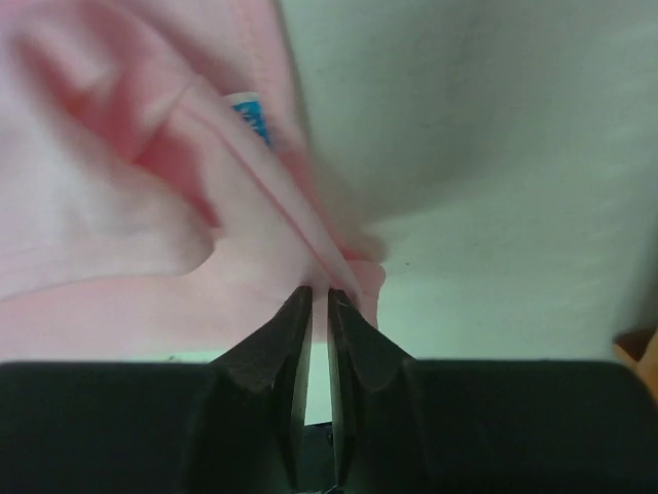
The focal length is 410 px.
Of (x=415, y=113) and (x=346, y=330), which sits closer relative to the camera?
(x=346, y=330)

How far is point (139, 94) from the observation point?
0.376 ft

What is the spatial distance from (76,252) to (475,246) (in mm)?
155

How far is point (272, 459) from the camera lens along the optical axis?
2.37 inches

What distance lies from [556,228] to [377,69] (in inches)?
4.16

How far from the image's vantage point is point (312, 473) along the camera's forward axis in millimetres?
321

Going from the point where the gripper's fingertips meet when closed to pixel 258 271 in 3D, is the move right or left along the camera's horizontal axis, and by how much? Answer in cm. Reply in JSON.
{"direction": "left", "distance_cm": 2.5}

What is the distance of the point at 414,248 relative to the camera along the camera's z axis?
0.173 metres

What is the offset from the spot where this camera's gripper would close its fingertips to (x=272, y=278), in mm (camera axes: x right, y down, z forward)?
(-20, -5, 10)

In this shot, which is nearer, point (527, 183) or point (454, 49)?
point (454, 49)

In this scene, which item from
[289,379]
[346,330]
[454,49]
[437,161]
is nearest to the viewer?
[289,379]

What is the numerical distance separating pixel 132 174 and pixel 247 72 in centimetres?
4.7

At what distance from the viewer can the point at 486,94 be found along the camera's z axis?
0.131 metres

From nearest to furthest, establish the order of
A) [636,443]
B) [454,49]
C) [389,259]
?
1. [636,443]
2. [454,49]
3. [389,259]

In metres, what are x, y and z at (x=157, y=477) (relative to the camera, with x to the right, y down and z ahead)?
(-0.012, 0.016, 0.027)

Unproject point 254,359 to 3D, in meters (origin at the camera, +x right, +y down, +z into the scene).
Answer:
(-0.015, 0.023, 0.080)

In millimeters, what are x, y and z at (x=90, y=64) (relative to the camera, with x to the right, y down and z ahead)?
(-64, -48, 107)

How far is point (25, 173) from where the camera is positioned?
12.1cm

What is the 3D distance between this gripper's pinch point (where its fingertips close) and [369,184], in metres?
0.044

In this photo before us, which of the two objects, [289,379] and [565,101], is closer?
[289,379]

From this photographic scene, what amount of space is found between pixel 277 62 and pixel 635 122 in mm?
125

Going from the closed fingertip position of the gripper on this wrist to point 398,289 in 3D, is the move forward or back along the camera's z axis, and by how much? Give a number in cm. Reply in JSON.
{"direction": "forward", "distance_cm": 4.0}

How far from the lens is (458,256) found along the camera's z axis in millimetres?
178

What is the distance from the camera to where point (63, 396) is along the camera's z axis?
31 mm

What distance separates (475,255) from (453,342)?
64 millimetres

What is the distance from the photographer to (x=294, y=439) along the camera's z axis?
8.6 centimetres

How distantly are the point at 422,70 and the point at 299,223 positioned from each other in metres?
0.064
